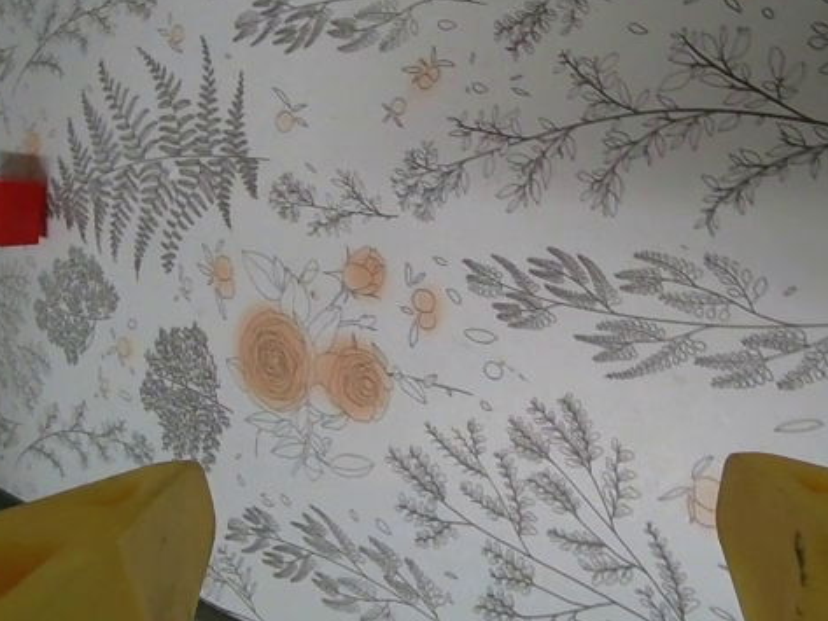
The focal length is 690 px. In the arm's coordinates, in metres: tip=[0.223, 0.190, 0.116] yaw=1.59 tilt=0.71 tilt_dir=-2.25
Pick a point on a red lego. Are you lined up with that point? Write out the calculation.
Red lego: at (2, 212)
Where the gripper would land if it went straight down: (676, 357)
Error right in the picture ≈ -0.310 m
Error up in the picture ≈ 0.045 m
Picture right, in the arm's axes = (cos(yaw), sin(yaw)) = (cos(1.59), sin(1.59)) = (-0.019, 1.000)
Picture up, in the arm's axes = (-sin(yaw), cos(yaw)) = (-1.000, -0.019)
Move = error right × picture right + error up × picture up = -0.310 × (-0.019, 1.000) + 0.045 × (-1.000, -0.019) = (-0.039, -0.311) m
Target = tip + move = (0.223, 0.190) + (-0.039, -0.311) = (0.184, -0.121) m
Distance to move = √((-0.039)² + (-0.311)²) = 0.313 m
Lined up (within 0.02 m)? 0.313 ≥ 0.02, so no
